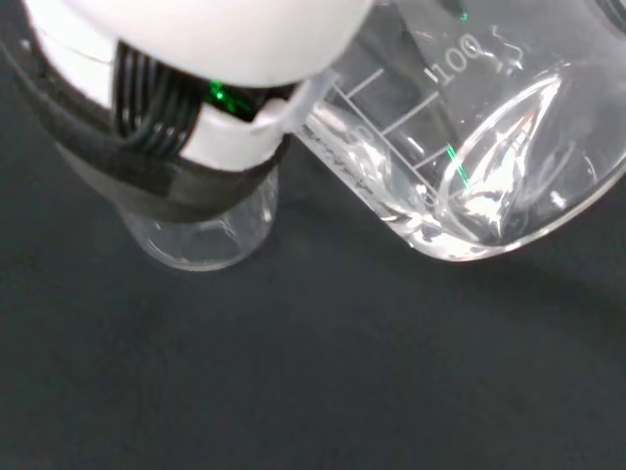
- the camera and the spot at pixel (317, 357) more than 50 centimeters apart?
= nope
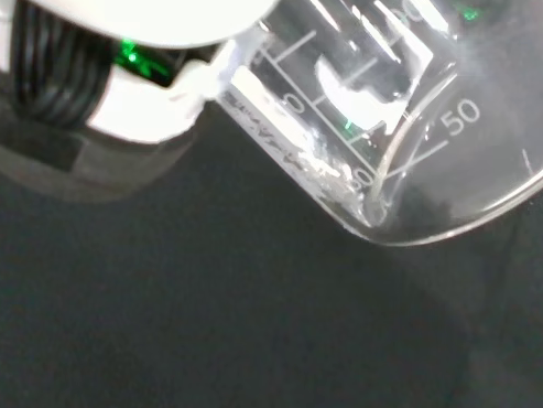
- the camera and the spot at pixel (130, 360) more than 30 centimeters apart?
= nope
